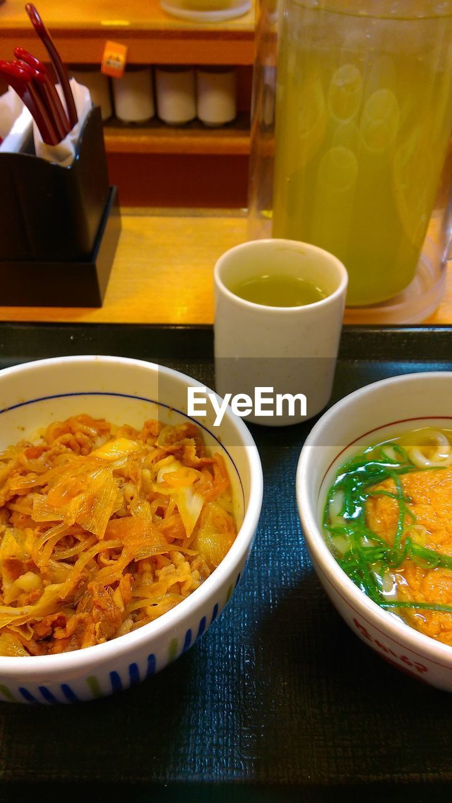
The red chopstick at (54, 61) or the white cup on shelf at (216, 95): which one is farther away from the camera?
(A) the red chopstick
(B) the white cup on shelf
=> (B)
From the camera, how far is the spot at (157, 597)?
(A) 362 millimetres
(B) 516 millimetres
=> (A)
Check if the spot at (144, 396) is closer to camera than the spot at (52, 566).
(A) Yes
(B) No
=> (B)
